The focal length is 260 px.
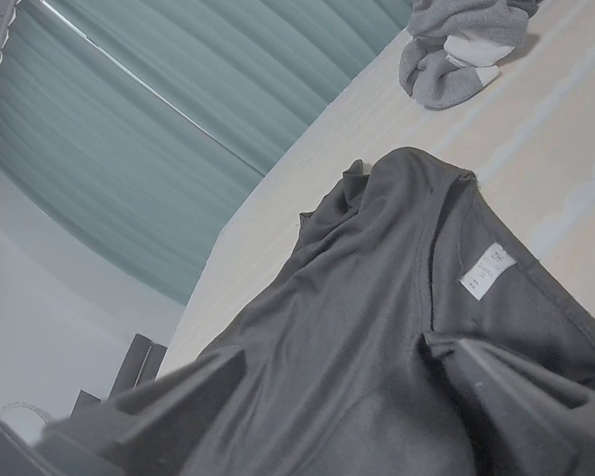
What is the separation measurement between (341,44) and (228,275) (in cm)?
127.9

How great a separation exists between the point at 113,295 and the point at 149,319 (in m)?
0.39

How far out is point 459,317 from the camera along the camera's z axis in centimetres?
11.7

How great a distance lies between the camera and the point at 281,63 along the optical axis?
122.1cm

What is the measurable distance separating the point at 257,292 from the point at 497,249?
35.7 cm

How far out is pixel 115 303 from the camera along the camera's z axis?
6.691 feet

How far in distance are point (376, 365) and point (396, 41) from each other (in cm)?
108.0

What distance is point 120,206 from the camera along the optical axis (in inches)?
72.15

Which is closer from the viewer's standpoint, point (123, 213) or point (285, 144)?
point (285, 144)

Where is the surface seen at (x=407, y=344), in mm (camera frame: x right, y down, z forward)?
(64, 65, 138)

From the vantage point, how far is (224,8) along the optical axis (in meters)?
1.05

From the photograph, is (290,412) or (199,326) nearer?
(290,412)

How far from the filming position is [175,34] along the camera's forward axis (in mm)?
1138

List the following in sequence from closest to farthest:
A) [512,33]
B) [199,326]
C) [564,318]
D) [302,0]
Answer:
[564,318] → [512,33] → [199,326] → [302,0]

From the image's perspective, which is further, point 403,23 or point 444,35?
point 403,23

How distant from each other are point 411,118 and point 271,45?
126.2 centimetres

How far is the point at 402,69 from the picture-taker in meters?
0.32

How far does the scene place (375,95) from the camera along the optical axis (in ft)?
1.71

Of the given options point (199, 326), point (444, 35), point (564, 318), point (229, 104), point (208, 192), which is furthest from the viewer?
point (208, 192)

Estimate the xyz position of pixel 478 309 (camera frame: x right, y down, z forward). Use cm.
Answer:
(9.3, 3.9, 11.1)

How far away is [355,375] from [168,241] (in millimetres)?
2143

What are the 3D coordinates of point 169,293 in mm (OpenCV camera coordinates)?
(-1244, 542, 2392)

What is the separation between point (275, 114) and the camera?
1392 millimetres
